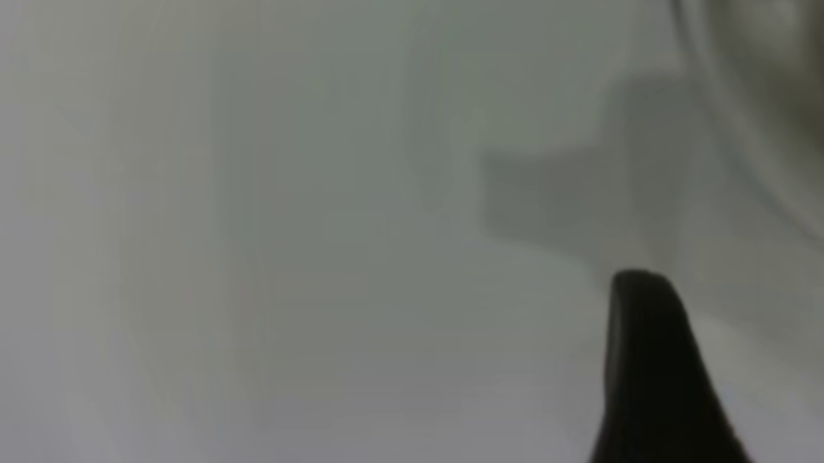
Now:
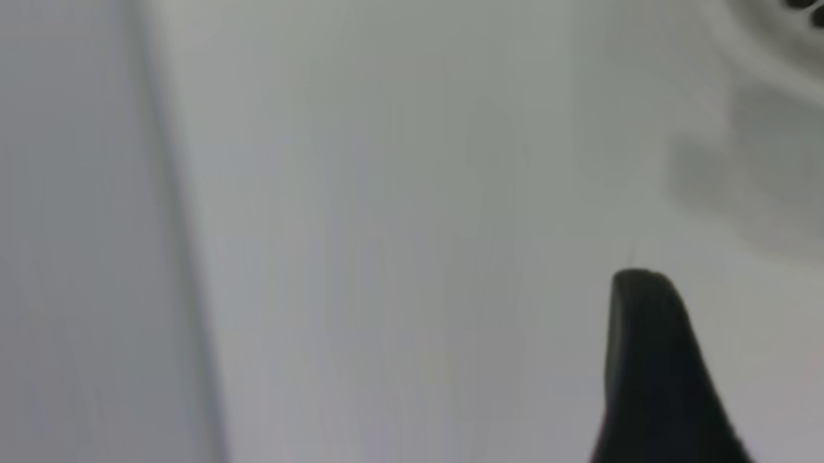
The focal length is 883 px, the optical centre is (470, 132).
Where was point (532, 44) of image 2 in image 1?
out of view
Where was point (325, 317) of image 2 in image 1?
out of view
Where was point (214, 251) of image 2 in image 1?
out of view
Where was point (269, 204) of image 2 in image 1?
out of view
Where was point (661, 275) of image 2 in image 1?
on the gripper
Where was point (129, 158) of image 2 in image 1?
out of view
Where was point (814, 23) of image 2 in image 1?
out of view
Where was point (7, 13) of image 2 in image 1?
out of view
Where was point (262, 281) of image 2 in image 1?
out of view
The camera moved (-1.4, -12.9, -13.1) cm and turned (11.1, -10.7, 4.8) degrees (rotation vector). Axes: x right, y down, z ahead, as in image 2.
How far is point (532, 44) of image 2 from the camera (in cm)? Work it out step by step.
Match in image 1: out of view, so can't triangulate
Depth by eye ≈ 31.7 cm
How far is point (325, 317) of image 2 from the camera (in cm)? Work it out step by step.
Match in image 1: out of view, so can't triangulate
Depth by eye ≈ 39.2 cm
